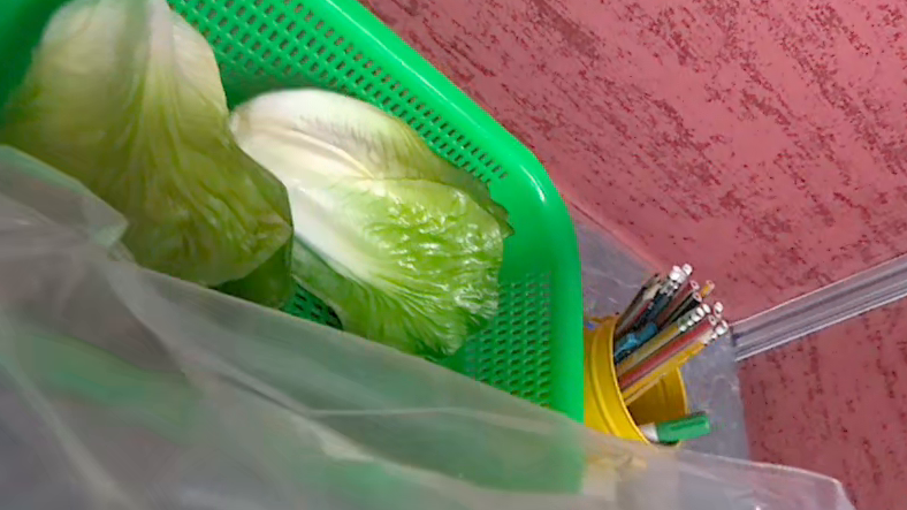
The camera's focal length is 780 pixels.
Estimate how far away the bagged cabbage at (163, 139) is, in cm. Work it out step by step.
Actual size ≈ 13.5 cm
Opposite edges: (41, 38), (289, 242)
Size in pixels = √((289 − 41)² + (242 − 38)²) = 321 px
Distance from the camera = focal length × actual size ÷ size in pixels = 780 × 13.5 ÷ 321 = 32.8 cm
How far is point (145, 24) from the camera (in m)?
0.35
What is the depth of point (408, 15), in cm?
62.1
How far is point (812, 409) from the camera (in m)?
0.94
